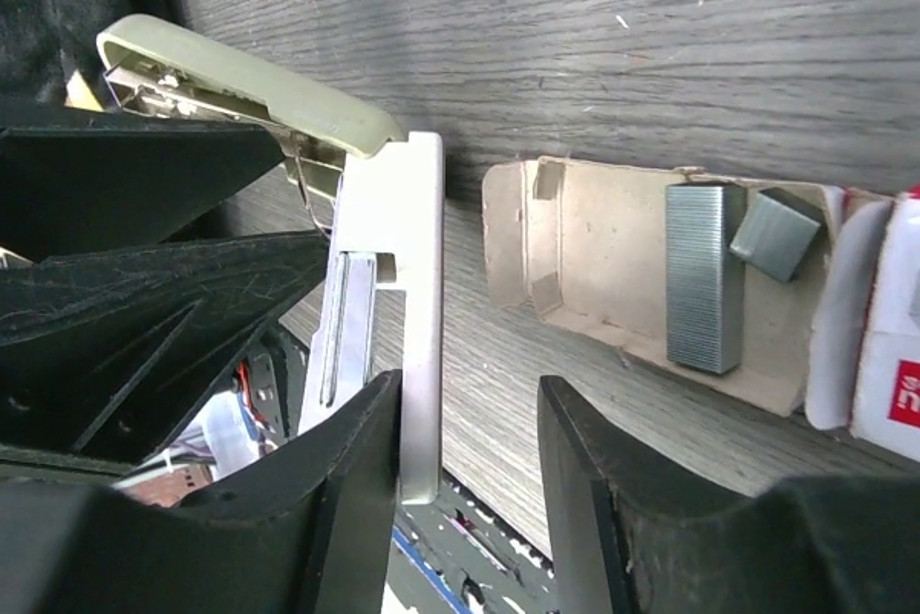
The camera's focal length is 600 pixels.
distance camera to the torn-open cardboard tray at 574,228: 15 cm
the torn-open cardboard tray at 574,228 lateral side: right
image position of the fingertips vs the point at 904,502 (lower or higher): higher
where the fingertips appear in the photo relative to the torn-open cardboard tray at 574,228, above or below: below
